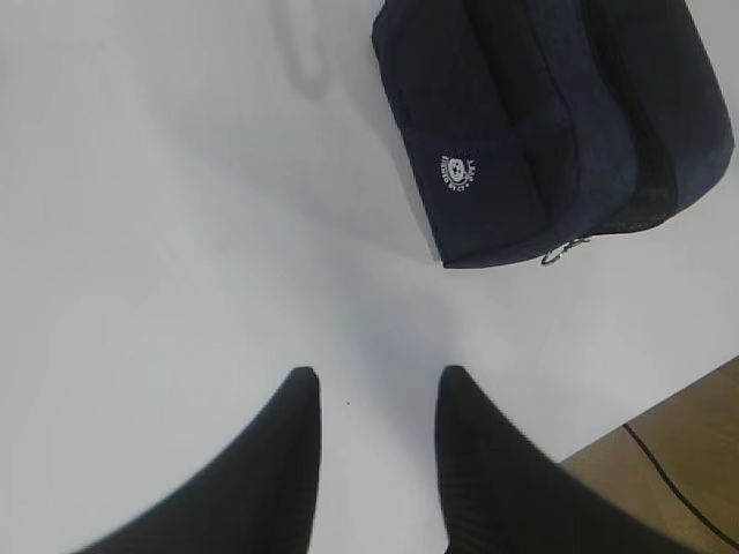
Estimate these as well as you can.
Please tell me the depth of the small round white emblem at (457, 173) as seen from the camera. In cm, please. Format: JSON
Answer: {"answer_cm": 42.8}
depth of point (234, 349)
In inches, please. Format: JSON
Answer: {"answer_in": 16.5}
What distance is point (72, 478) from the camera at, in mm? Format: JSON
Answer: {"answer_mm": 385}
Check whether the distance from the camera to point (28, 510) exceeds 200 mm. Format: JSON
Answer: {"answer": true}
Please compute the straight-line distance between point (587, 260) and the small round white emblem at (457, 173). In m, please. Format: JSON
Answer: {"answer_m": 0.170}
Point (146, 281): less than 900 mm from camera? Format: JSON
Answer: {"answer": true}
